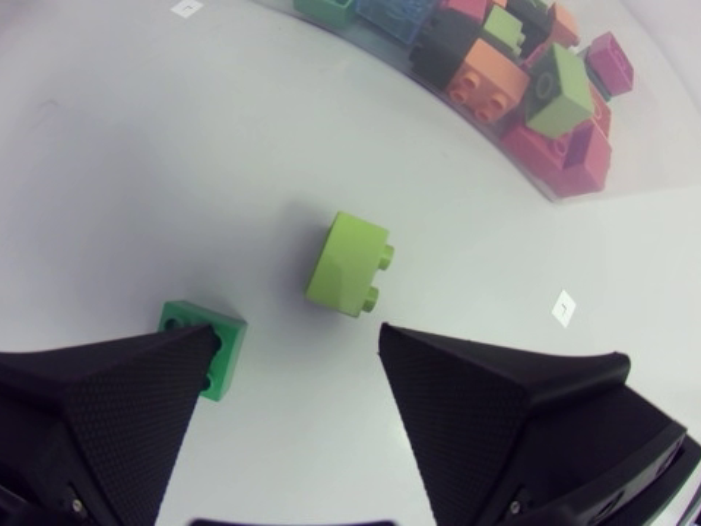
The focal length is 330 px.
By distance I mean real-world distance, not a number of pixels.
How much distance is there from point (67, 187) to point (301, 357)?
14.9 cm

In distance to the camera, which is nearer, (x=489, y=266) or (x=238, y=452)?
(x=238, y=452)

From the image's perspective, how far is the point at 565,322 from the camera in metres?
0.16

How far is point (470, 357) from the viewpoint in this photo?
68mm

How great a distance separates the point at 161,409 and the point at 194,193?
9.9 centimetres

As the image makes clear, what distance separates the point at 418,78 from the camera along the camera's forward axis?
14.6 cm

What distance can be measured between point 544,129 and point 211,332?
153 millimetres

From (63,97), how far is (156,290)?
0.14m

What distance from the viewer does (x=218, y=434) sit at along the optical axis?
128 mm

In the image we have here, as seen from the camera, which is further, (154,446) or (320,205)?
(320,205)

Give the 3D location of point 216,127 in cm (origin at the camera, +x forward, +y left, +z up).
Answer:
(13.7, 6.1, 6.4)

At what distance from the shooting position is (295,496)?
13.1cm

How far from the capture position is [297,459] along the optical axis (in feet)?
0.43

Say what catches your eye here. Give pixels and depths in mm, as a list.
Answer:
- worktop (139,146): 131 mm
- lime brick (349,263): 111 mm
- green brick (227,352): 115 mm

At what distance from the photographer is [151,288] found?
0.421 ft

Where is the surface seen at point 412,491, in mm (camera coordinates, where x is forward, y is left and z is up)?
(138, -36, -116)

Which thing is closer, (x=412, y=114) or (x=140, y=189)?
(x=140, y=189)

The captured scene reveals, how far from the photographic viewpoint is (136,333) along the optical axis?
0.412 ft
